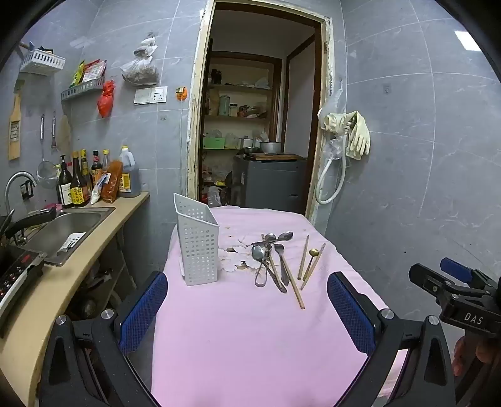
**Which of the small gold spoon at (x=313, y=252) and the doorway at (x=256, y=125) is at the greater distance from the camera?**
The doorway

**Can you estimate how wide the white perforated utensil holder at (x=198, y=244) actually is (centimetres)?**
About 7.3 centimetres

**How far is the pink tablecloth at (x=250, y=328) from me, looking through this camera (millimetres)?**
About 296 millimetres

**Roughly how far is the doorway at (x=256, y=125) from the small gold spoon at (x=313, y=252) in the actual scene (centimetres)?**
About 202.6 centimetres

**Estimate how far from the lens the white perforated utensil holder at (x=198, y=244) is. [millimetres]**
About 346 millimetres

